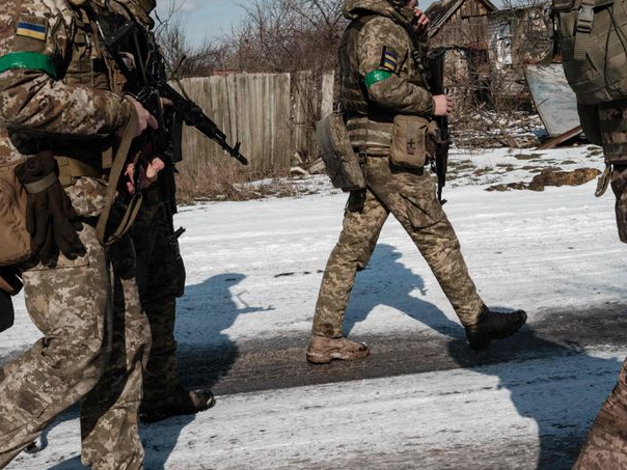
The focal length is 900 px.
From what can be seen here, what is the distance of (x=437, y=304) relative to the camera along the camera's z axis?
6198 mm

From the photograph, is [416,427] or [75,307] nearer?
[75,307]

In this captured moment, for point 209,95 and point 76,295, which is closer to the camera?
point 76,295

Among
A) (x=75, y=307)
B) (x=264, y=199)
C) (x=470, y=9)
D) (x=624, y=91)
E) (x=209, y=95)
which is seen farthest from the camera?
(x=470, y=9)

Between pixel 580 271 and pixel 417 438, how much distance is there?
3.20 m

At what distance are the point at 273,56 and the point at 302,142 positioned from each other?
5554 mm

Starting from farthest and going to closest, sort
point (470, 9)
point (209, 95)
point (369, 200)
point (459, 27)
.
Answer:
point (470, 9), point (459, 27), point (209, 95), point (369, 200)

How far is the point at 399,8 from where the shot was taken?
194 inches

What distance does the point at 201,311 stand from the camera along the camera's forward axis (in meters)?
6.41

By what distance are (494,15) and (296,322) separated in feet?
48.6

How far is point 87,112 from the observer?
2895 mm

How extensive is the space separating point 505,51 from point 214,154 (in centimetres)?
753

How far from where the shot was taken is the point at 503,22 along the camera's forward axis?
19.2 m

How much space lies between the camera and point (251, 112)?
15.4m

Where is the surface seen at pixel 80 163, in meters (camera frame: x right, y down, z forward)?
(-0.78, -0.24, 3.08)

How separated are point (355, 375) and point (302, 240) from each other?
3771 millimetres

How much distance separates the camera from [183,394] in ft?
14.6

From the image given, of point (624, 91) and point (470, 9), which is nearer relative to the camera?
point (624, 91)

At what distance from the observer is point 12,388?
119 inches

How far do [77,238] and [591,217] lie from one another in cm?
659

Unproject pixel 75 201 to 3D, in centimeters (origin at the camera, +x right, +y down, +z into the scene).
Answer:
(-79, -11, 306)

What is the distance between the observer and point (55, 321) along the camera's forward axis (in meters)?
3.00

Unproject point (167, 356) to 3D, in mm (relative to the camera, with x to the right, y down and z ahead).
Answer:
(-689, 574, 4376)
